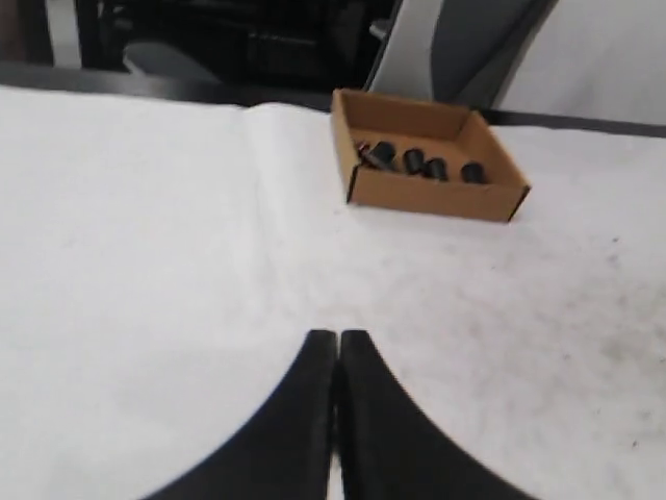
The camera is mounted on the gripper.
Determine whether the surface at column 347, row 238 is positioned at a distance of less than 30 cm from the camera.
No.
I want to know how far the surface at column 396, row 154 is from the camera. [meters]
0.518 m.
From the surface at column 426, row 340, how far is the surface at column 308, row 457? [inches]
10.4 in.
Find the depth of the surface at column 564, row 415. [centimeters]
29.7 cm.
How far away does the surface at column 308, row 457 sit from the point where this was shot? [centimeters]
6.7 cm.
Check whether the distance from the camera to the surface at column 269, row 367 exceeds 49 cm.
No.
